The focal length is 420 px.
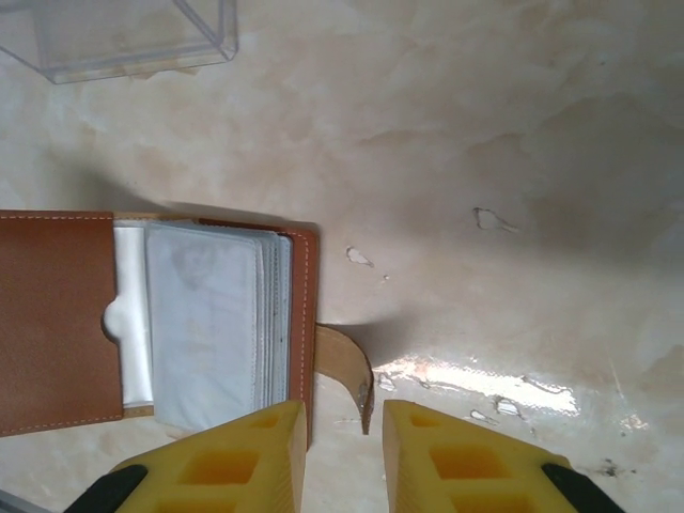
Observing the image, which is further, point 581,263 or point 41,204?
point 41,204

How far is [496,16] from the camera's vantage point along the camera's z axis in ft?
0.453

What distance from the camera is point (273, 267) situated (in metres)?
0.172

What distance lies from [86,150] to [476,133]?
0.185 m

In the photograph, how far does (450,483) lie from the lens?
0.059 meters

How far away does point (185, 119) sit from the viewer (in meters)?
0.185

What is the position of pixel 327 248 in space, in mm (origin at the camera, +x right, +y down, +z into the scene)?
(-6, -5, 173)

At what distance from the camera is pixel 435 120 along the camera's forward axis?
0.494 ft

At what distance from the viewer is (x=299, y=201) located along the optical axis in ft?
0.570

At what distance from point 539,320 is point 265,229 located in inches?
4.44

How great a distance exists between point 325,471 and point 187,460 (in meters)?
0.146

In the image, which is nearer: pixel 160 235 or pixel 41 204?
pixel 160 235

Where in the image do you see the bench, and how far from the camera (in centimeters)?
(513,128), 14.3 centimeters

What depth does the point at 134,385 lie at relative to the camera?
207mm

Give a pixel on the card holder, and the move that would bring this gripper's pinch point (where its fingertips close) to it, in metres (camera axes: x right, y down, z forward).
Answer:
(59, 321), offset (-0.129, -0.008, 0.095)

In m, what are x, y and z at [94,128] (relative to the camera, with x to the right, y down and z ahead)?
(-0.121, -0.064, 0.203)

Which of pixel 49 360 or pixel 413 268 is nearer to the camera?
pixel 413 268

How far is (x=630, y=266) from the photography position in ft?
0.454

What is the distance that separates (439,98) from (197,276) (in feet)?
0.396
